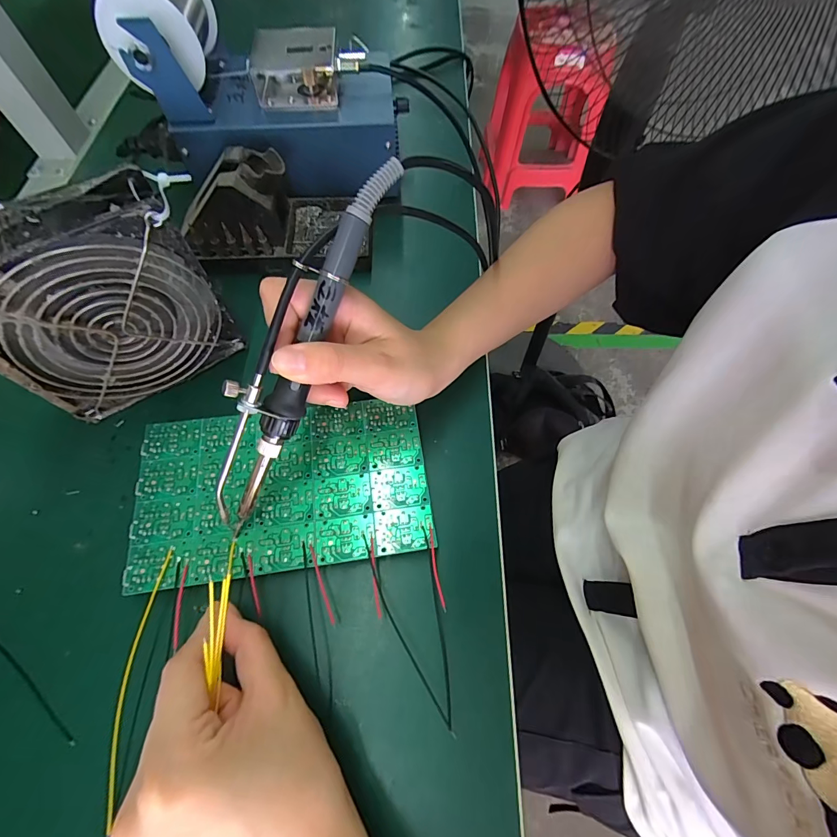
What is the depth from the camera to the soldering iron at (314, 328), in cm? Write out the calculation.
Edges: (398, 158), (219, 516)
Actual size parallel to the image plane ~ 20.3 cm
Apparent size = sqrt((398 - 219)**2 + (516 - 158)**2) = 400 px
Focal length ~ 400 px
Distance from the camera = focal length * actual size / apparent size = 400 * 20.3 / 400 = 20.3 cm
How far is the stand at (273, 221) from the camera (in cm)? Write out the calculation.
Edges: (280, 155), (208, 270)
Actual size parallel to the image plane ~ 11.0 cm
Apparent size = sqrt((280 - 208)**2 + (270 - 155)**2) = 136 px
Distance from the camera = focal length * actual size / apparent size = 400 * 11.0 / 136 = 32.4 cm
